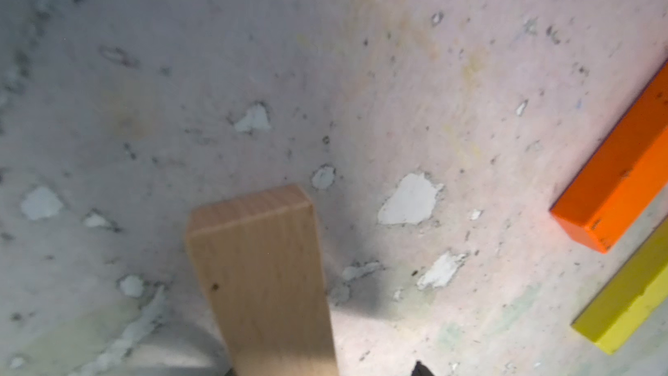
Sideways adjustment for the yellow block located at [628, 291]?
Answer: Right 16.5 cm
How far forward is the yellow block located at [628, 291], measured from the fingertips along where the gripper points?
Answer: 5.4 cm
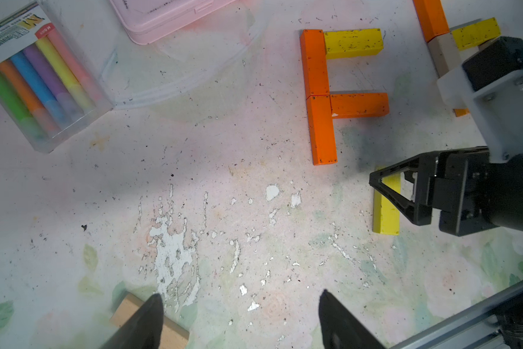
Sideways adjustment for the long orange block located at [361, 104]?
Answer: Right 17.0 cm
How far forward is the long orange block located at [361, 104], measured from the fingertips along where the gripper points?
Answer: 23.5 cm
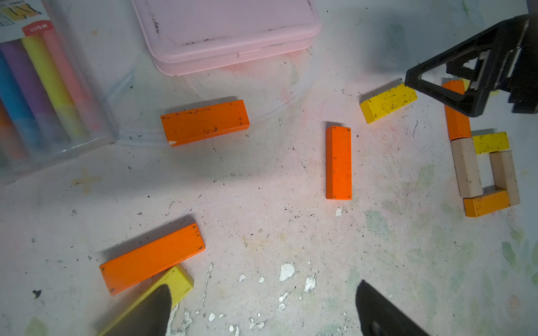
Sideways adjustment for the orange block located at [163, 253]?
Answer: Left 9.7 cm
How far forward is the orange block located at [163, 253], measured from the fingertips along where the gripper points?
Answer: 7.2 cm
